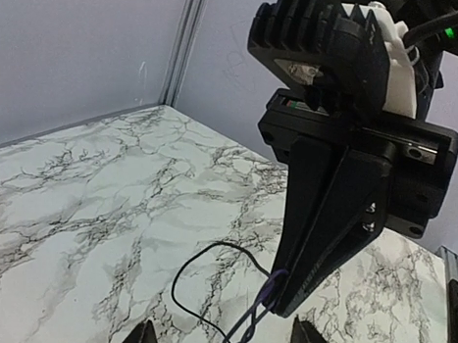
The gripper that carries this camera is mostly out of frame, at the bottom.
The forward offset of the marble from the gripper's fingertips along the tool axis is 19.8 centimetres.
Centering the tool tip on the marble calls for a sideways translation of 19.7 centimetres to the left.
